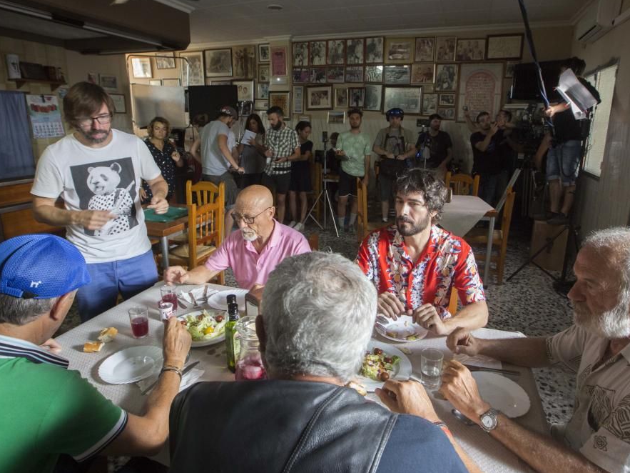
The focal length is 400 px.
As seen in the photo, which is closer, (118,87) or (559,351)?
(559,351)

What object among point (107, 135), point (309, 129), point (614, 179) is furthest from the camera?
point (309, 129)

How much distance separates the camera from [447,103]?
6952 mm

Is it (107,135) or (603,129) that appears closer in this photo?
(107,135)

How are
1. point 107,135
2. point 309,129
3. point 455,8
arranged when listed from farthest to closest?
point 309,129, point 455,8, point 107,135

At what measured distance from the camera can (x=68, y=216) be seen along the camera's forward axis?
1814mm

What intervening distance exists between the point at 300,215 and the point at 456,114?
130 inches

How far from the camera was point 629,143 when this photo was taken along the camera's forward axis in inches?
139

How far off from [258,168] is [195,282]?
4359 millimetres

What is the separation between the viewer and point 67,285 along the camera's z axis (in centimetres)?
102

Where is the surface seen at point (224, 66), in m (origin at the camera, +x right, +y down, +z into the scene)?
(-1.85, -3.46, 8.15)

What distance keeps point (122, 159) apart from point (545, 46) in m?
6.75

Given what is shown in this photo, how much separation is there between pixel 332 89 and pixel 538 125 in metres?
3.72

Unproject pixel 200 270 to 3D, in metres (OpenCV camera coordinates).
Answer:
(-0.57, 0.17, 2.00)

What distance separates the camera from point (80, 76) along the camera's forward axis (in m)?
5.76

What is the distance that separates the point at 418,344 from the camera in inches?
57.6

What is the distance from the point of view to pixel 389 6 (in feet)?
18.0

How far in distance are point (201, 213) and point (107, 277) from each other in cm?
112

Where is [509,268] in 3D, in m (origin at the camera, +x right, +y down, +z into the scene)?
(2.09, 0.34, 4.35)

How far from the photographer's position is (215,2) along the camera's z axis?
5.26 m

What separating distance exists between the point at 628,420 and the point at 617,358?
0.72 feet

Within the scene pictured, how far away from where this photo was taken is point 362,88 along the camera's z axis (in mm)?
7416

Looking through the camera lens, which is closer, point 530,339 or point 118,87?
point 530,339
